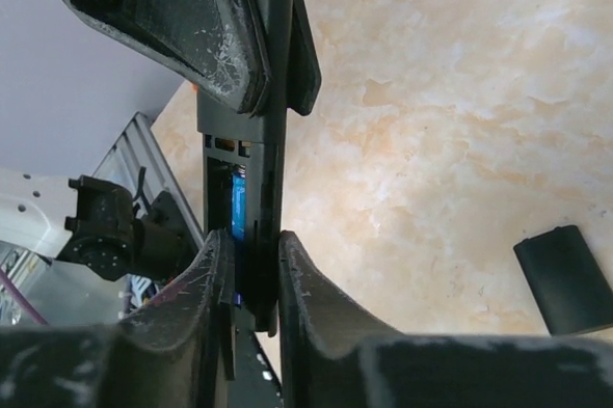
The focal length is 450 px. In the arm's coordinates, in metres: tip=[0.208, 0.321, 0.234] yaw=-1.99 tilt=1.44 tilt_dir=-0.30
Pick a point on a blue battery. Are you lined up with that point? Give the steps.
Blue battery: pixel (238, 193)
Going straight down, the gripper lands at: (480, 337)
Error right in the picture ≈ 0.009 m, after correcting for the viewing angle (in raw pixels, the point is left of the landing spot)
Error up in the picture ≈ 0.007 m
Picture right, in the arm's axes = (cos(yaw), sin(yaw)) = (cos(-1.99), sin(-1.99)) = (-0.407, -0.913)
Picture up, in the arm's axes = (-sin(yaw), cos(yaw)) = (0.913, -0.407)
Move = error right × picture right + error up × picture up = 0.009 × (-0.407, -0.913) + 0.007 × (0.913, -0.407) = (0.003, -0.011) m
Target = tip + move = (0.208, 0.321) + (0.003, -0.011) = (0.211, 0.310) m
Distance to move = √(0.003² + (-0.011)²) = 0.011 m
Lined up (within 0.02 m)? 0.011 < 0.02, so yes
